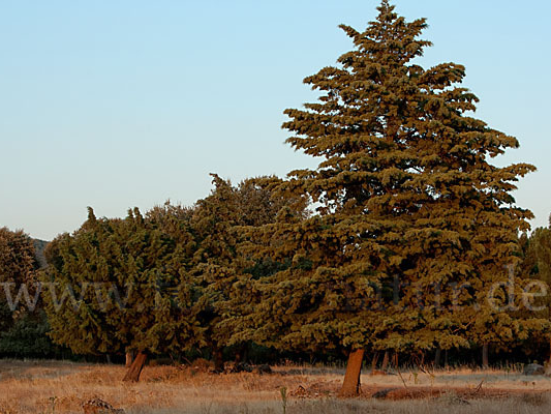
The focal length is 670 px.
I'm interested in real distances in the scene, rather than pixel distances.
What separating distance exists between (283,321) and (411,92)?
24.2 ft

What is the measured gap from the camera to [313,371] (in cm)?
3829

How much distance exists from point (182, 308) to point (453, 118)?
15.1 meters

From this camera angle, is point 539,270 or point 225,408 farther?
point 539,270

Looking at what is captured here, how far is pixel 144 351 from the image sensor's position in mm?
29462

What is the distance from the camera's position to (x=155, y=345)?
27.9 m

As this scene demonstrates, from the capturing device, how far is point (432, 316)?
59.1ft

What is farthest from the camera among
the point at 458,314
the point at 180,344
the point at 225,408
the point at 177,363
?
the point at 177,363

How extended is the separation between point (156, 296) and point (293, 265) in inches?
410

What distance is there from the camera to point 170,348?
28951 millimetres

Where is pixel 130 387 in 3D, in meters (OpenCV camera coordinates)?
(-5.47, 6.82, 25.21)

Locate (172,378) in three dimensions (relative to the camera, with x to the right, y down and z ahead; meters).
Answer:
(-4.75, 7.87, 30.67)

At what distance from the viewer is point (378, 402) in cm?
1742

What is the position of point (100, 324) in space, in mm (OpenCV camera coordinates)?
(-7448, 5002, 28424)

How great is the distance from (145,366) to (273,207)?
52.6ft

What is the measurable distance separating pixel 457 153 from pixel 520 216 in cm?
258

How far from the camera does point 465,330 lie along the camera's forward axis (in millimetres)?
18395

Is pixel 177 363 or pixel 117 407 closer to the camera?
pixel 117 407

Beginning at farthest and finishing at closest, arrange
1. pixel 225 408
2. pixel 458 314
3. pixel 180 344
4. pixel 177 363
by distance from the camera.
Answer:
pixel 177 363 → pixel 180 344 → pixel 458 314 → pixel 225 408

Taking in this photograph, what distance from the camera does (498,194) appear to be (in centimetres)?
1892

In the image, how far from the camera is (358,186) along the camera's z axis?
19588 mm

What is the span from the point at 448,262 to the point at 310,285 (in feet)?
12.8

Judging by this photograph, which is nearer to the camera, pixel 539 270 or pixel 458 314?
pixel 458 314
